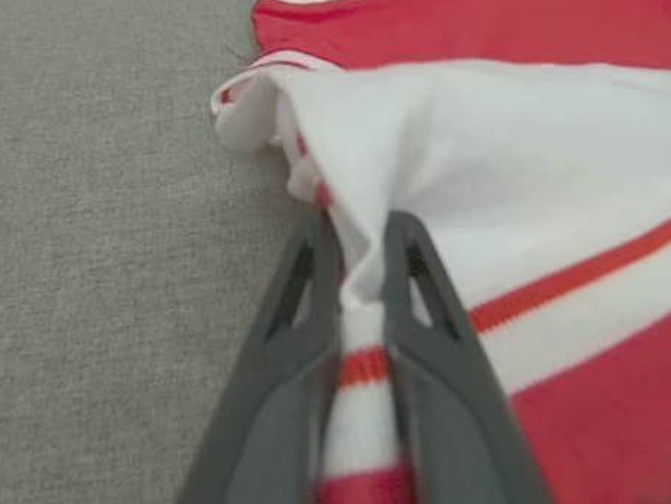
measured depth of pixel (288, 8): 25.0 cm
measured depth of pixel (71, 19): 27.5 cm
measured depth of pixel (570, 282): 13.2 cm
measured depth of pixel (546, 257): 13.3 cm
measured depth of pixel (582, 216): 13.7 cm
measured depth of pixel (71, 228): 19.0 cm
